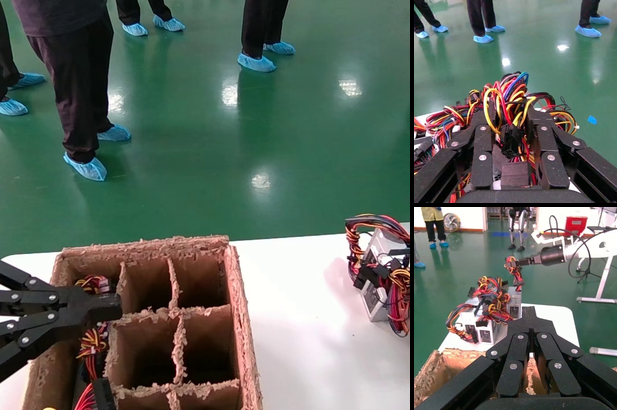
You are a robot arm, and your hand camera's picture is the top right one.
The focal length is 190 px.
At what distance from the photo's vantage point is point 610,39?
2.231 metres

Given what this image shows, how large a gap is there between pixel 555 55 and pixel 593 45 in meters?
0.457

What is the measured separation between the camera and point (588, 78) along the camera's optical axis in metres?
1.739

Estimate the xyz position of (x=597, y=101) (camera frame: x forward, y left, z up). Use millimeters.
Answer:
(1526, -646, 1)

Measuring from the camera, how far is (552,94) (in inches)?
63.71

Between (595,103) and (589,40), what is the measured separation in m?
1.085

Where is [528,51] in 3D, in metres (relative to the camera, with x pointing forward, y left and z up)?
(2.176, -0.144, 0.588)

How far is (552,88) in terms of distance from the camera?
1.668 metres

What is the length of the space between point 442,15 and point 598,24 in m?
2.704

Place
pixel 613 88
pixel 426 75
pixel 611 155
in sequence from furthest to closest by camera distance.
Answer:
pixel 426 75 → pixel 613 88 → pixel 611 155

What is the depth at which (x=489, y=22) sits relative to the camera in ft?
8.339

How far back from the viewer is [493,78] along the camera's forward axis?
182.9 centimetres

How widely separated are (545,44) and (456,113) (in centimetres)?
214.8

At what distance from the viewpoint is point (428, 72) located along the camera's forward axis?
2012mm

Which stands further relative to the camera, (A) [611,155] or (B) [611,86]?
(B) [611,86]

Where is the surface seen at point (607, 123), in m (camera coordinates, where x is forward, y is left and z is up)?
(1.364, -0.645, -0.154)

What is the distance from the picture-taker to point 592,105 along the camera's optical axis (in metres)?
1.494

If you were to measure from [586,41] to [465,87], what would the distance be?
150.8cm

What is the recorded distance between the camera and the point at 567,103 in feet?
5.015

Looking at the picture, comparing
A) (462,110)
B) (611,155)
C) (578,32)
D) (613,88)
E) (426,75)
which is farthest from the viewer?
(578,32)

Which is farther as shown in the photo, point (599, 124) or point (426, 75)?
point (426, 75)

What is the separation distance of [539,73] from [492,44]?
0.881m

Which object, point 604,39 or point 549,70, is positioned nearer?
point 549,70
